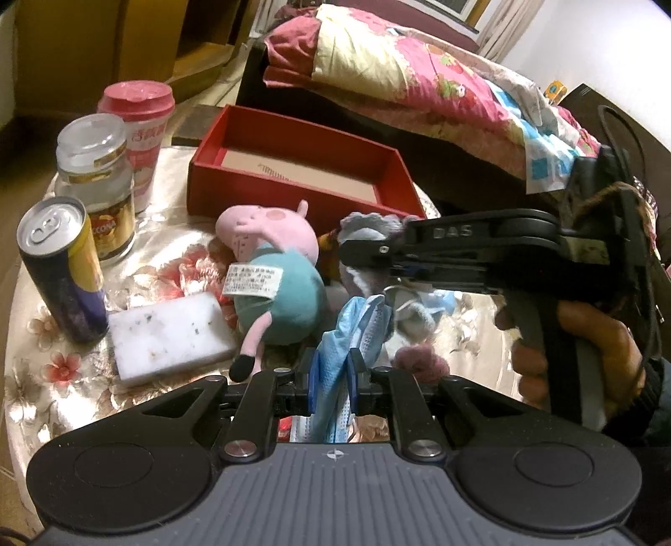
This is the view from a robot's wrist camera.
[INFO] depth to the gold label (centimeters): 23
[INFO] point [185, 443] compared to the crumpled pale-blue disposable face mask, nearer: point [185, 443]
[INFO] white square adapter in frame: No
[INFO] point [472, 165] / point [369, 53] distance (centimeters): 37
[INFO] pink-lidded paper cup pixel: [143, 126]
[INFO] the white sewn-in label z-depth (centimeters): 22
[INFO] farther of point [139, 76] and point [166, 107]: point [139, 76]
